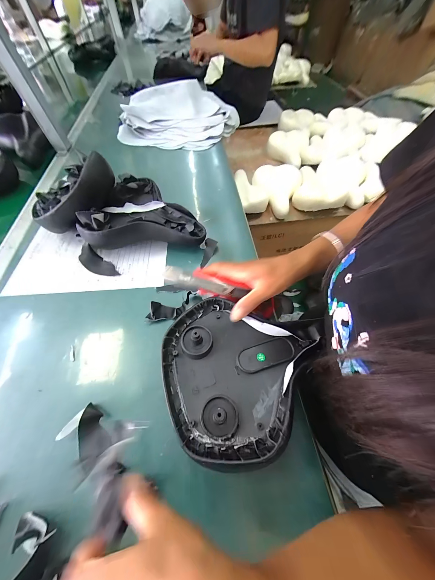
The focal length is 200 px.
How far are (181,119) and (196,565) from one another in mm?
947

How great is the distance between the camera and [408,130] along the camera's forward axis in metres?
1.026

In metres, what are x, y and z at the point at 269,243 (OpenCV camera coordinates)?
(0.292, -0.264, 1.140)

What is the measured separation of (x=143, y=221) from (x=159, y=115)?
59.5 cm

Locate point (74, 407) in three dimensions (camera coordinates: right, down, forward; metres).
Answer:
(-0.193, 0.159, 0.274)

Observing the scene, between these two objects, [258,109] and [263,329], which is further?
[258,109]

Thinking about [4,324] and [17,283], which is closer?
[4,324]

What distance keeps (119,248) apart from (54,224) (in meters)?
0.131

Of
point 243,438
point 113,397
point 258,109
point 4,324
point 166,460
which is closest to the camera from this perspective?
point 243,438

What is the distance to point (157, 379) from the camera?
294 millimetres

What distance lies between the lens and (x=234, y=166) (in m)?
1.009

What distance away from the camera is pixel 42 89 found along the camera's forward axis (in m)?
1.494

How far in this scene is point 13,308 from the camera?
0.351 meters

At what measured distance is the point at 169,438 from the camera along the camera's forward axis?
254 millimetres

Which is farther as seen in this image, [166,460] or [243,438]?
[166,460]

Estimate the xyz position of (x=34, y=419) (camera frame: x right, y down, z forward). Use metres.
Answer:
(-0.241, 0.171, 0.267)

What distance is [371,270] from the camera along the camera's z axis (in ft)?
0.549

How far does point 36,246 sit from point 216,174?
474mm

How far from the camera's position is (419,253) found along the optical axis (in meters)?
0.147

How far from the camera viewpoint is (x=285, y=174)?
820 mm

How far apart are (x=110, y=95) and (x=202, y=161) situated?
2.720ft

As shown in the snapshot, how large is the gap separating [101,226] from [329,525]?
47.2cm

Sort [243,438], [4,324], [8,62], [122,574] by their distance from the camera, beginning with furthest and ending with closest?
1. [8,62]
2. [4,324]
3. [243,438]
4. [122,574]
